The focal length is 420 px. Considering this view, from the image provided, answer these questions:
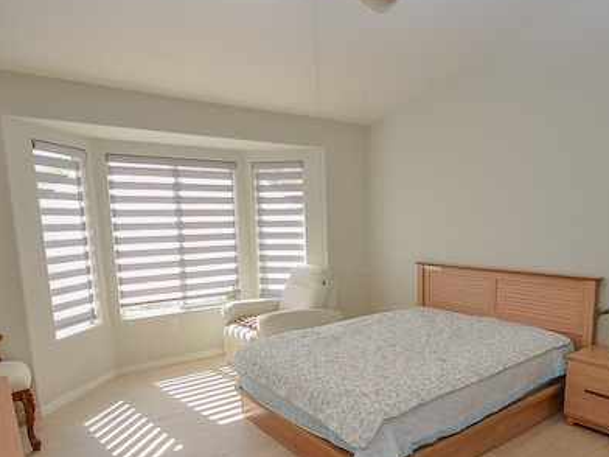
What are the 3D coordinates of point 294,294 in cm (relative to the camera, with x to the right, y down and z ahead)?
(-8, 70, 434)

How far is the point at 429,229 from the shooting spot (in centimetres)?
422

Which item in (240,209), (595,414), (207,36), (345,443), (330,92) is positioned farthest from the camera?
(240,209)

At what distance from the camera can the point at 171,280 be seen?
4.58 metres

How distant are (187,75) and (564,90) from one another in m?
2.96

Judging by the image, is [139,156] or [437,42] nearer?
[437,42]

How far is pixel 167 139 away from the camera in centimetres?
422

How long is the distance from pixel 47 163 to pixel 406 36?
3080 mm

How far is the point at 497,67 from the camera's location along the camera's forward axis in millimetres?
3510

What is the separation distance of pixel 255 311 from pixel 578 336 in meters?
2.98

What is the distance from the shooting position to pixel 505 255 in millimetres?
3483

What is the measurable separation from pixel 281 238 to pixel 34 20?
2.80 m

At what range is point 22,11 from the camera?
273cm

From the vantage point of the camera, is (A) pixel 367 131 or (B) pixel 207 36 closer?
(B) pixel 207 36

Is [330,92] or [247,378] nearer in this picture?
[247,378]

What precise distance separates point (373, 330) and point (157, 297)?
2.42 meters

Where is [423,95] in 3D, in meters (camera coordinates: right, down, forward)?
(1.23, -1.34, 4.22)

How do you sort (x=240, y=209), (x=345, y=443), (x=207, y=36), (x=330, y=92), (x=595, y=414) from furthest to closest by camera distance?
(x=240, y=209) → (x=330, y=92) → (x=207, y=36) → (x=595, y=414) → (x=345, y=443)

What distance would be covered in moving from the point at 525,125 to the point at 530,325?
167 cm

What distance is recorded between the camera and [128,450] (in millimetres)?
2815

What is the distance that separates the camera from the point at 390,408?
6.45 ft

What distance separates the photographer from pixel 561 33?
306 centimetres

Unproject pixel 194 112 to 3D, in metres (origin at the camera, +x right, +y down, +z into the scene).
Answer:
(-0.96, -1.03, 4.02)
